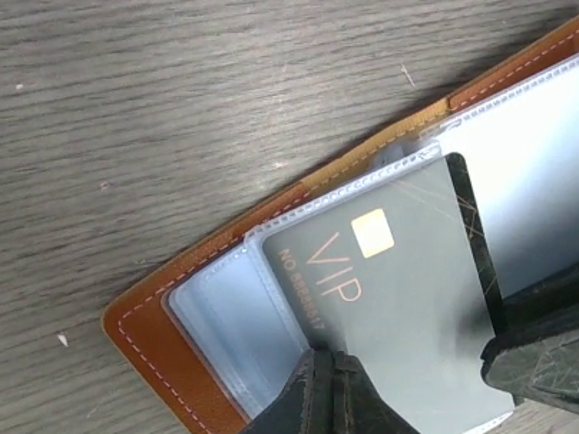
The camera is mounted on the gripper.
<question>How far are the fingers' ends from the grey credit card in inches?</question>
<answer>about 1.1 in</answer>
